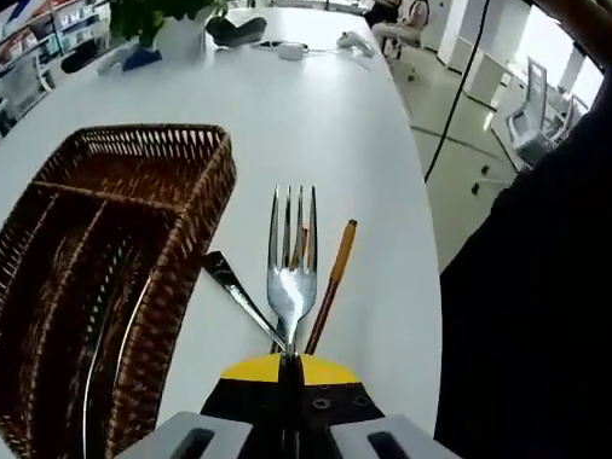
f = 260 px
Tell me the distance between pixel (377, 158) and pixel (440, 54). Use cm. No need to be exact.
Approx. 442 cm
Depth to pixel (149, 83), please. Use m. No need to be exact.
Approx. 0.39 m
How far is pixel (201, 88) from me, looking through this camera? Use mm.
Approx. 364 mm
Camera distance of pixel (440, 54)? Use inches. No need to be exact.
Approx. 118 in
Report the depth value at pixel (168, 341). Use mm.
Approx. 144 mm
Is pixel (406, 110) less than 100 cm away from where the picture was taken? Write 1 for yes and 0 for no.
0
